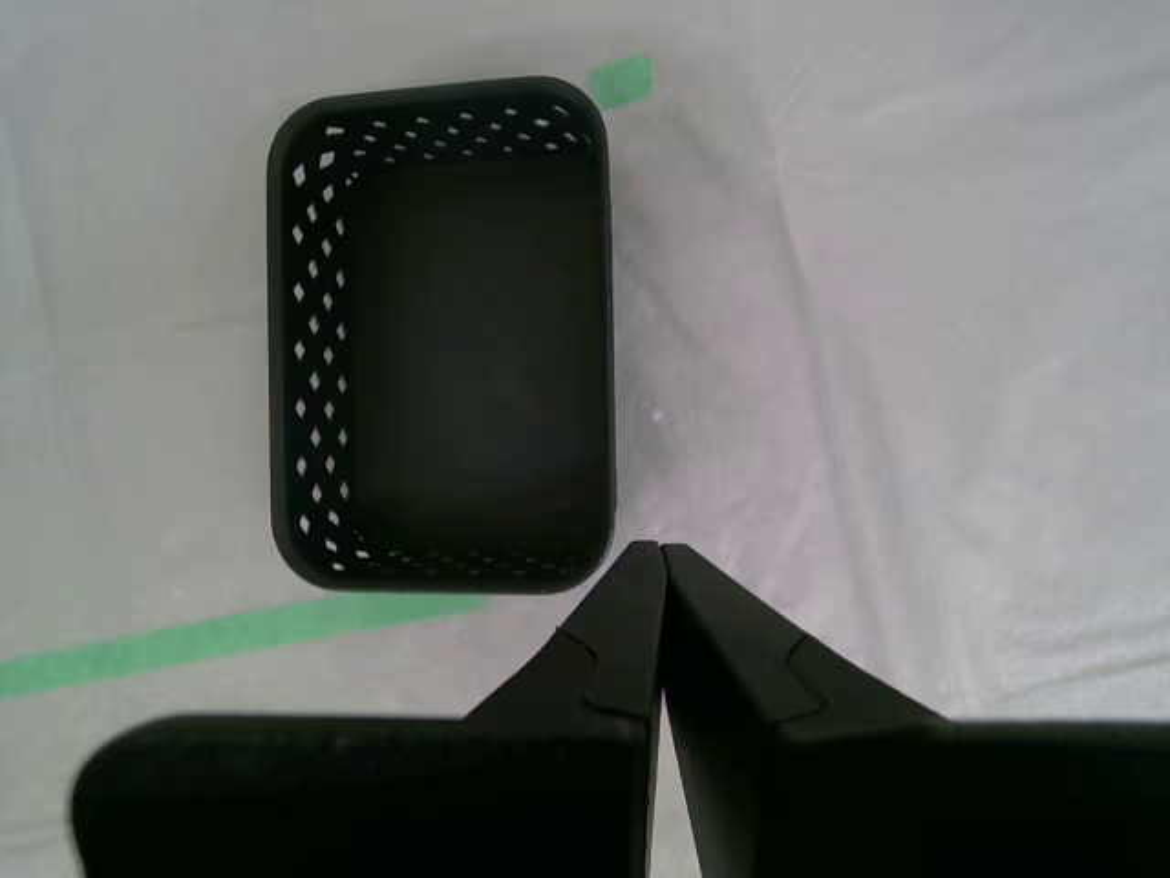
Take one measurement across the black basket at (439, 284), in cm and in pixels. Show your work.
Actual span ≈ 19.0 cm
Edges: (436, 88), (444, 589)
Apparent span = sqrt((444 - 436)^2 + (589 - 88)^2) = 501 px
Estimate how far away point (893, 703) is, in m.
0.061
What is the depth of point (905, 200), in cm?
29.5
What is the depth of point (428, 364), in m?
0.327
